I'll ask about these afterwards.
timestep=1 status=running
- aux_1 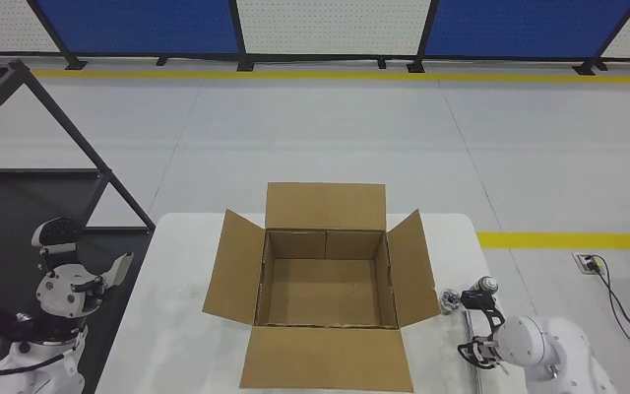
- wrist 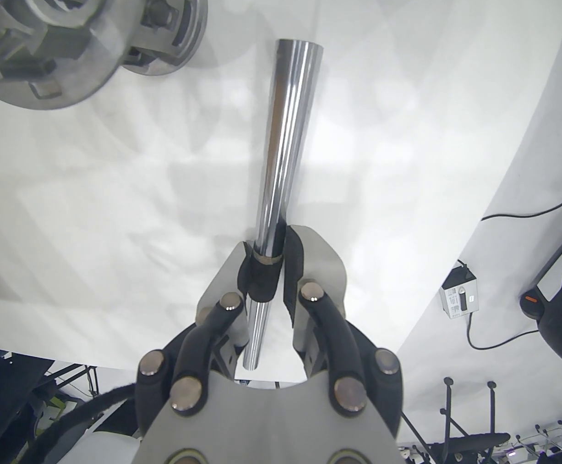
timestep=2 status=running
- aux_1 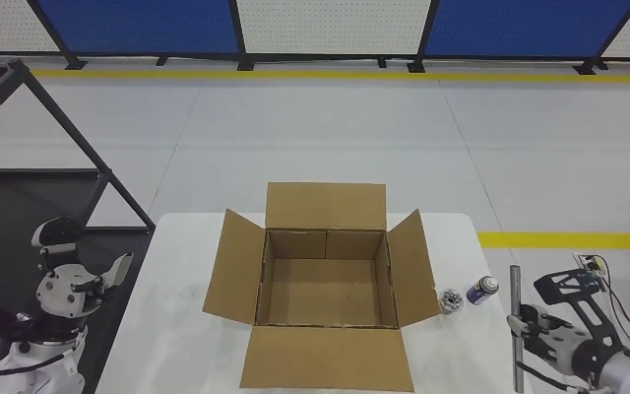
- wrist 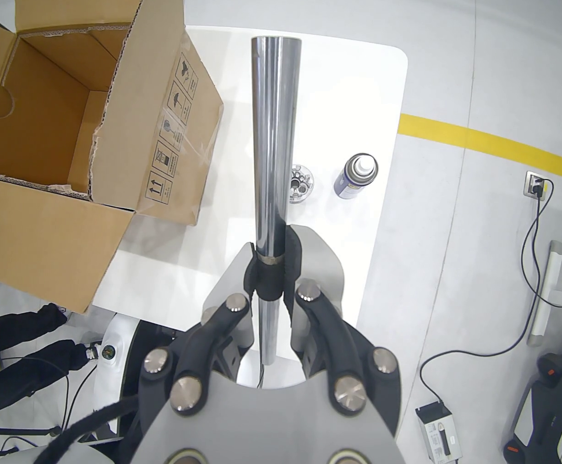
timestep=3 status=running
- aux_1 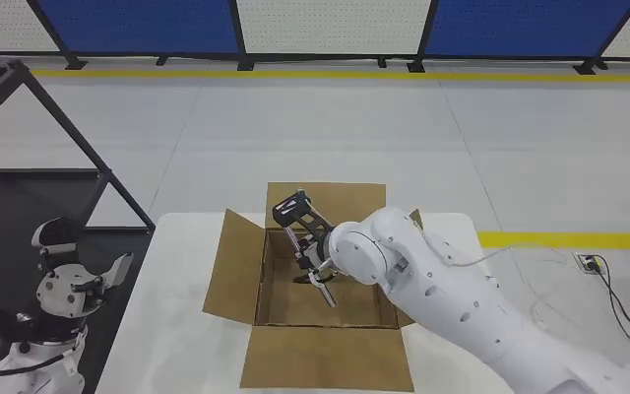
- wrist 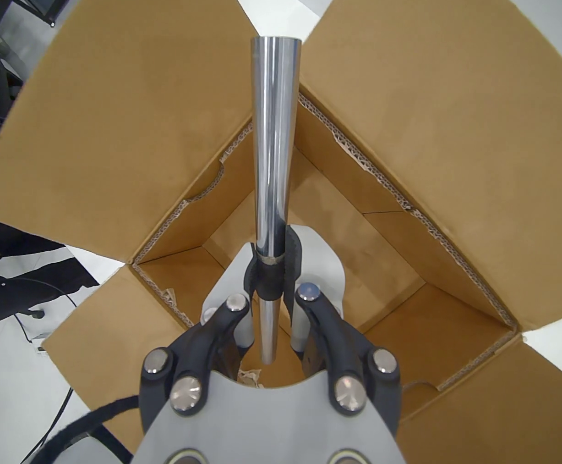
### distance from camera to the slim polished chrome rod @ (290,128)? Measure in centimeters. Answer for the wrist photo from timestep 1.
8.3 centimetres

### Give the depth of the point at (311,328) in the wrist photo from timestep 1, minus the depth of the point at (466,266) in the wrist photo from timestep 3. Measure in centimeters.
-10.2 centimetres

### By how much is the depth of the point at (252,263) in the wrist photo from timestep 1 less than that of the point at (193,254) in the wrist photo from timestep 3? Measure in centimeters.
19.8 centimetres

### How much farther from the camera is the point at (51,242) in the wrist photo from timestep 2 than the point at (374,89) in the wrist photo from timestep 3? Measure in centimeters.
8.4 centimetres

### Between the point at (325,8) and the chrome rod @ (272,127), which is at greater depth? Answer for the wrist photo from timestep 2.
the point at (325,8)

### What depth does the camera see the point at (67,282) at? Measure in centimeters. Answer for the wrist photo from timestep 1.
15.7 centimetres

